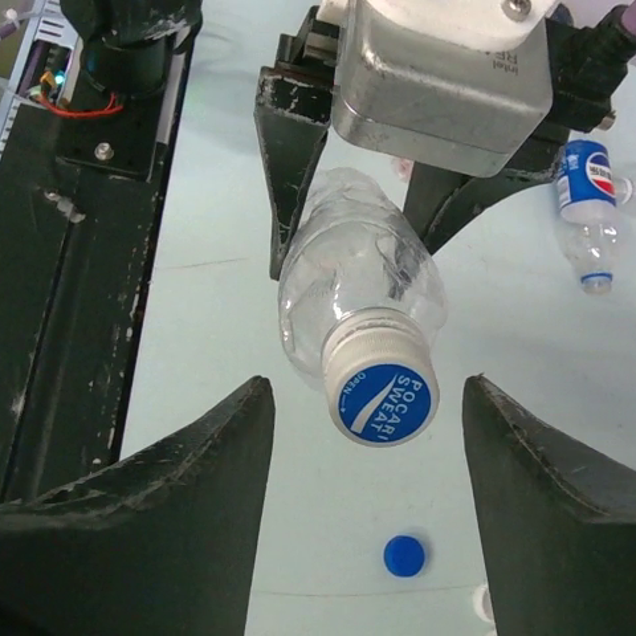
Q1. In a NumPy image array indexed as img[row, col] with row 0 at the top, is the row index of the blue cap near x=404, y=553 larger than that of the white bottle cap near x=378, y=371?
A1. yes

Q2. Is `depth(the blue cap near x=404, y=553) - depth(the white bottle cap near x=378, y=371)` positive or negative?
A2. positive

